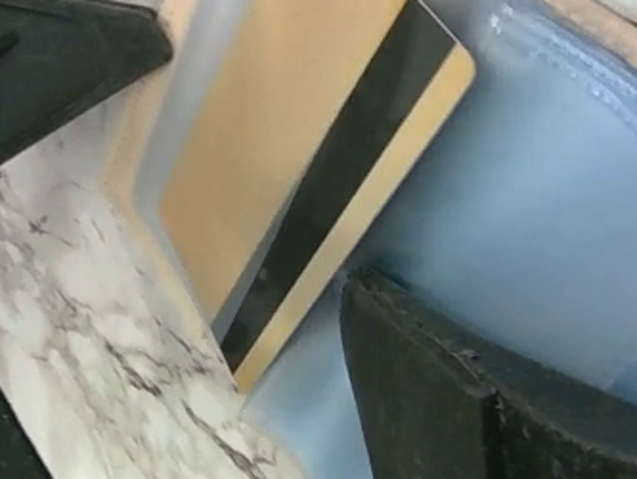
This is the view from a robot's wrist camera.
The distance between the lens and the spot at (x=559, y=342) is 5 inches.
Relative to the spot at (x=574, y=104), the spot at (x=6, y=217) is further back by 6 inches.
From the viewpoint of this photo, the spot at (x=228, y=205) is 7 inches away.
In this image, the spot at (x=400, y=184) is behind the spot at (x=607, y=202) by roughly 1 inch.
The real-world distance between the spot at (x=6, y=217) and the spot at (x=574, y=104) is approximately 9 inches.
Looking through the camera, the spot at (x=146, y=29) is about 7 inches away.
